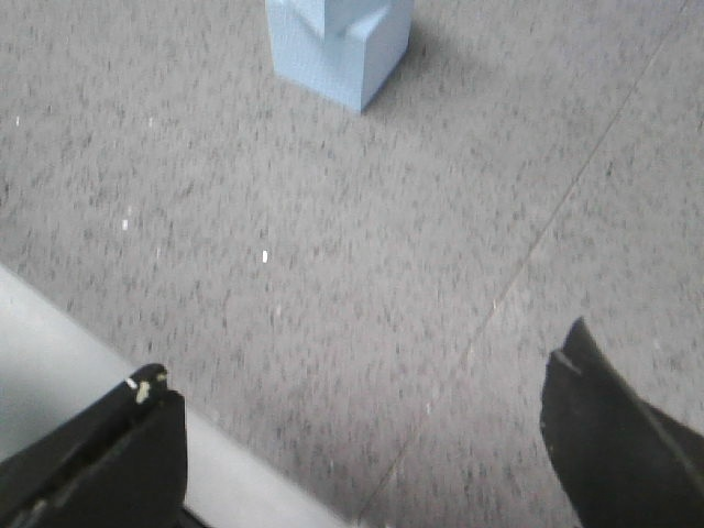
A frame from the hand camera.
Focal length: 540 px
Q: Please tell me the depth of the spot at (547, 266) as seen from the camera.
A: About 10.7 inches from the camera.
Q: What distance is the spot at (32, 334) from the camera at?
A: Looks like 9.7 inches.
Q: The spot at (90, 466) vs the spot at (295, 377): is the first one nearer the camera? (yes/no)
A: yes
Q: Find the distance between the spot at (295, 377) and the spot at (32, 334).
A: Approximately 4.8 inches.
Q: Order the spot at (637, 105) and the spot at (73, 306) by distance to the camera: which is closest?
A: the spot at (73, 306)
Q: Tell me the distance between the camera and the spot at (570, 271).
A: Depth: 10.6 inches.
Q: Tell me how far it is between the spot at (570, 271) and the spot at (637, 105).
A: Best guess: 4.8 inches.
